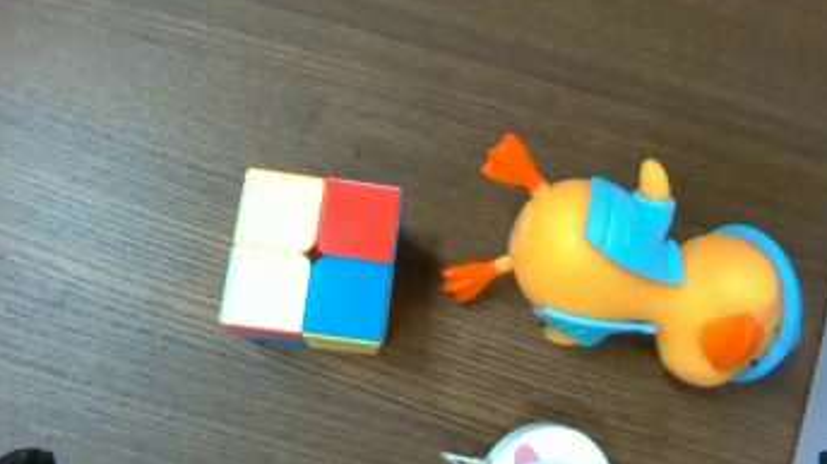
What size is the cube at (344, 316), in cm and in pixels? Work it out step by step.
Physical span ≈ 2.8 cm
Edges: (340, 350), (353, 259)
Span in the image = √((353 − 340)² + (350 − 259)²) = 92 px
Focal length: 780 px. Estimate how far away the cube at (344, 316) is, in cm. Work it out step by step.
Depth = focal length × physical span ÷ span in the image = 780 × 2.8 ÷ 92 = 23.7 cm
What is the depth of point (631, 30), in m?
0.329
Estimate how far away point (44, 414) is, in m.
0.265
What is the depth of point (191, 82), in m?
0.300
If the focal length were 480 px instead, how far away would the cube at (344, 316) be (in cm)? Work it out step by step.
Depth = focal length × physical span ÷ span in the image = 480 × 2.8 ÷ 92 = 14.6 cm
